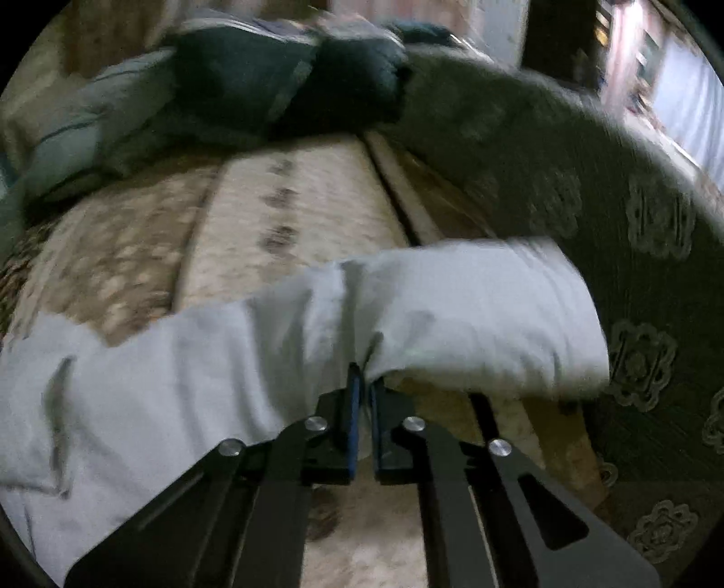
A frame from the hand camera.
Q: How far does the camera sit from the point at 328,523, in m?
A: 0.16 meters
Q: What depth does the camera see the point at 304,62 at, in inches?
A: 16 inches
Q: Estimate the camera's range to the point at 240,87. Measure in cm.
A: 40 centimeters
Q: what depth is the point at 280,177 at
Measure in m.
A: 0.44 meters
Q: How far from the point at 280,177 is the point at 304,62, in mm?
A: 282 millimeters
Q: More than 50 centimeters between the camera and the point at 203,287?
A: no
